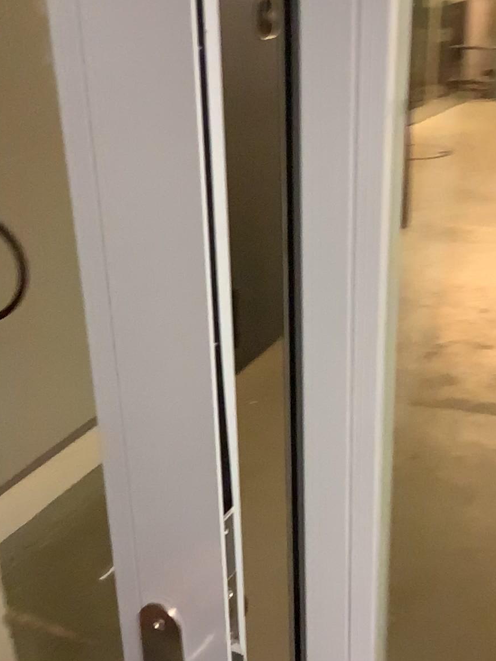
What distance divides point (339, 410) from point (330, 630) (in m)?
0.20

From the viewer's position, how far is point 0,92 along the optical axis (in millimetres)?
2516

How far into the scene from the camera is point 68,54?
0.48m

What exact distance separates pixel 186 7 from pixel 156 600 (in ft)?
1.26

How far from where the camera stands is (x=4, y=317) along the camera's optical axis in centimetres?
269

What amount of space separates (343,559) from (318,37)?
1.26 ft

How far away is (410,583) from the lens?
8.77ft

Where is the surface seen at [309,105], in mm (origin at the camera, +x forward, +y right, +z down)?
(585, 40, -145)

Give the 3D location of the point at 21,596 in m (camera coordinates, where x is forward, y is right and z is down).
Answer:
(2.84, -0.72, 0.84)

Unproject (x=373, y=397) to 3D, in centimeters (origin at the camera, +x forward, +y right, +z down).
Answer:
(65, 9, 5)

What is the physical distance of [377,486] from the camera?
68 centimetres

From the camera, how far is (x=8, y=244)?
263 cm

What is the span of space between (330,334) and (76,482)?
101 inches

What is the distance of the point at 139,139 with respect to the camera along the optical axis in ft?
1.61

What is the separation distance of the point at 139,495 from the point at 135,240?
0.18 m

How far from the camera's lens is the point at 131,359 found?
21.9 inches

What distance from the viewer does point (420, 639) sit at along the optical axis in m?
2.56
